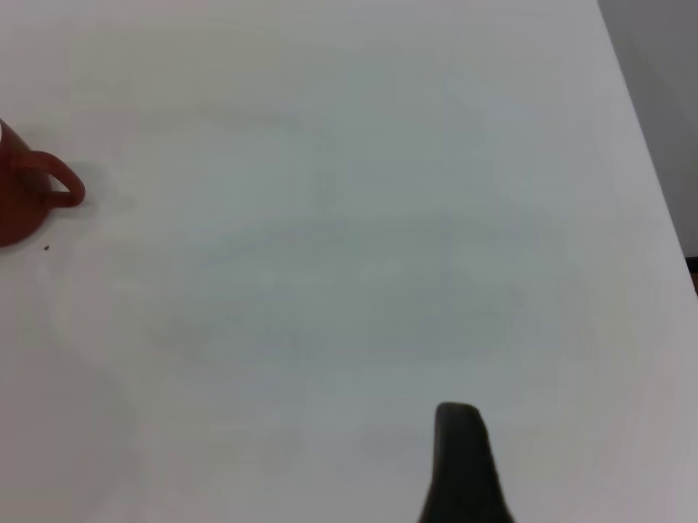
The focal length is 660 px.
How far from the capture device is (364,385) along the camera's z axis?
49.7cm

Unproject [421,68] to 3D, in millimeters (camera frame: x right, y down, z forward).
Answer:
(78, -197, 659)

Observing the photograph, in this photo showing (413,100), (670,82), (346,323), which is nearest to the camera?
(346,323)

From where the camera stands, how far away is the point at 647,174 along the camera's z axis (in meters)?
0.587

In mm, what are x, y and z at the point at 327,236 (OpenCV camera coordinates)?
(-13, -26, 564)

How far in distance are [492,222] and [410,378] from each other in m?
0.159

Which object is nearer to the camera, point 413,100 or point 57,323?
point 57,323

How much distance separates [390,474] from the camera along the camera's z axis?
464 mm

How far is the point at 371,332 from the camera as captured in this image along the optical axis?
0.518 m

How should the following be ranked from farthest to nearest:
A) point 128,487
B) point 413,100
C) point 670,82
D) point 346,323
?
point 670,82 → point 413,100 → point 346,323 → point 128,487

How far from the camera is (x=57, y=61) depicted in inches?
26.65

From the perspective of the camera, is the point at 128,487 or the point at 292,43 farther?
the point at 292,43

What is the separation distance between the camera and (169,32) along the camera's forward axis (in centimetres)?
69.5

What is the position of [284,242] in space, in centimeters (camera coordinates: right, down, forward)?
(-5.0, -2.1, 56.2)

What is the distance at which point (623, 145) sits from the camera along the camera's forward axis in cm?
60.3

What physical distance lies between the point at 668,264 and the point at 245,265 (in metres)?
0.344

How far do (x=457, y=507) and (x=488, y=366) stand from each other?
42.4cm

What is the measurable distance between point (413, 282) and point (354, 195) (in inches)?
3.95

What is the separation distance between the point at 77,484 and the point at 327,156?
1.103 ft

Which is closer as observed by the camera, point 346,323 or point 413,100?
point 346,323

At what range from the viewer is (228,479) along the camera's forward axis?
465 mm

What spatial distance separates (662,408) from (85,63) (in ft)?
1.999

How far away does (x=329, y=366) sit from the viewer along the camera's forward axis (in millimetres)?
505
